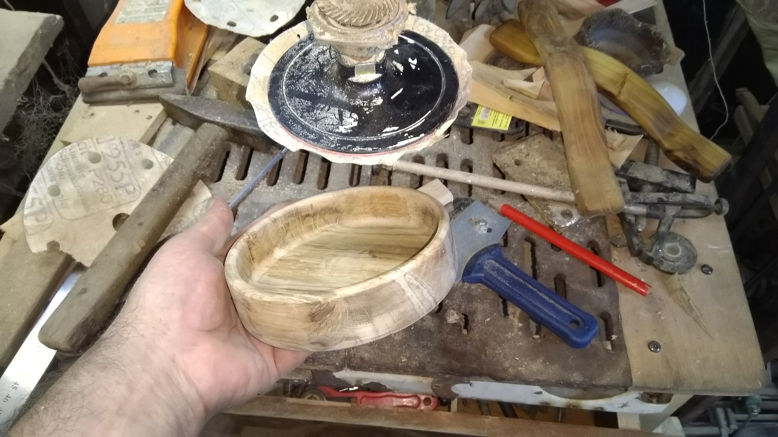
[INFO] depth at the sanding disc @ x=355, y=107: 59 centimetres.
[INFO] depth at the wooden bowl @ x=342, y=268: 50 centimetres.
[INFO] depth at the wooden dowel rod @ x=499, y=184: 63 centimetres.
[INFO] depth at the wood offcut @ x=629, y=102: 67 centimetres.
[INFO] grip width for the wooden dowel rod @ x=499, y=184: 1 centimetre.
